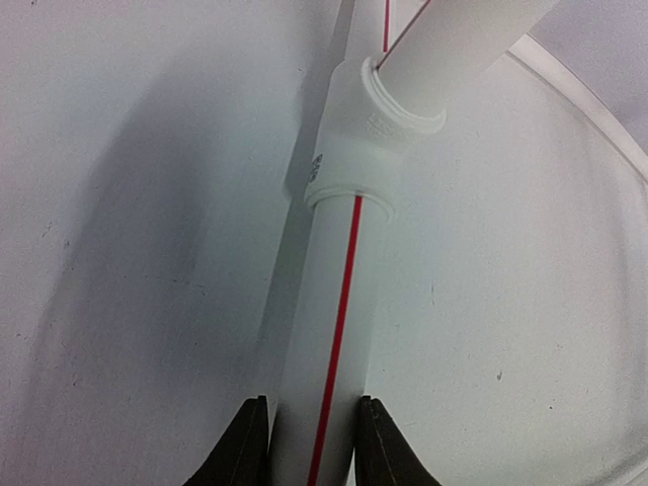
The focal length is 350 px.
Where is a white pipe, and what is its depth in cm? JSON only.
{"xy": [316, 412], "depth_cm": 7.9}
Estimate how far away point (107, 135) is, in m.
0.118
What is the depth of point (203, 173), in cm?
12.8
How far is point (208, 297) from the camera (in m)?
0.116
